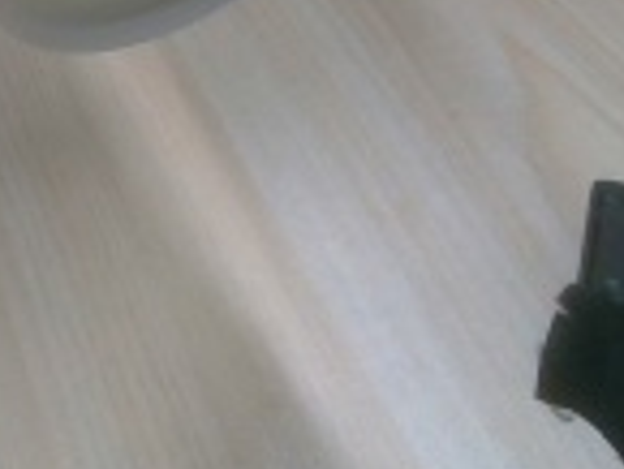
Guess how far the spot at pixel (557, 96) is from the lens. Around 21 centimetres.
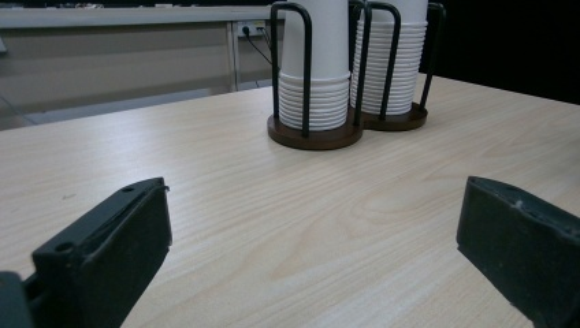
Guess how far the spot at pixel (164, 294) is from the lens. Around 15 centimetres.
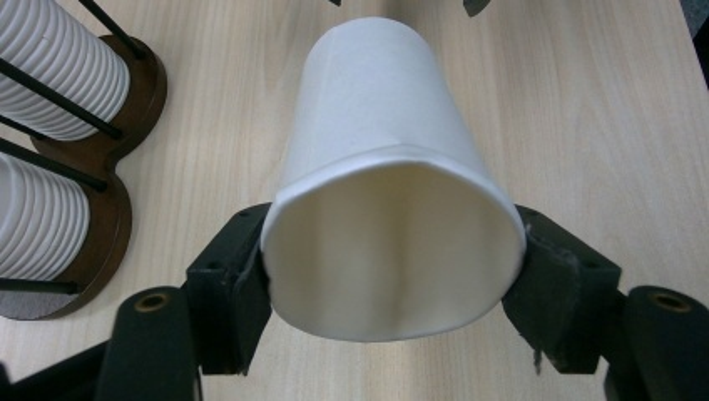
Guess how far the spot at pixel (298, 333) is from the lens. Around 20 centimetres.
